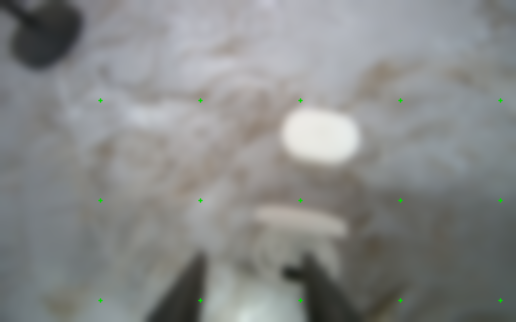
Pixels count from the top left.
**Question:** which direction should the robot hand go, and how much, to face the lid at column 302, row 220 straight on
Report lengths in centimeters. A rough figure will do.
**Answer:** Approximately 3 cm to the right and 1 cm up.

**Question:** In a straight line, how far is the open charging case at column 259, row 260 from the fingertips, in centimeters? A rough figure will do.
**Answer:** Estimated at 5 cm.

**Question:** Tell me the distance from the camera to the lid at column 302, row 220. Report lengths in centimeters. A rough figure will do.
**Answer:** Depth: 10 cm.

